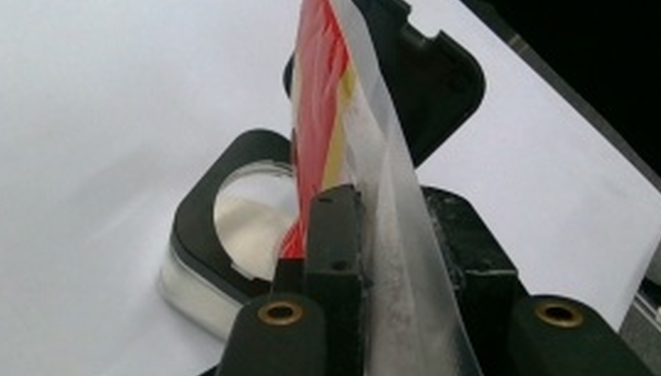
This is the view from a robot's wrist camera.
Judging by eye, point column 160, row 254 is 28.7 centimetres from the camera.
In the comparison between point column 190, row 360 and point column 627, row 178, the closer to the camera is point column 190, row 360.
The 3D distance between point column 160, row 254 and point column 156, row 94 comes to 10.2 centimetres.
The distance from the camera to point column 156, row 94 comes out to 32.7 centimetres.
Of point column 477, row 303 and point column 276, row 146, the one in front from the camera's view is point column 477, row 303.
Relative to the camera, point column 276, row 13 sits at a depth of 38.8 centimetres.
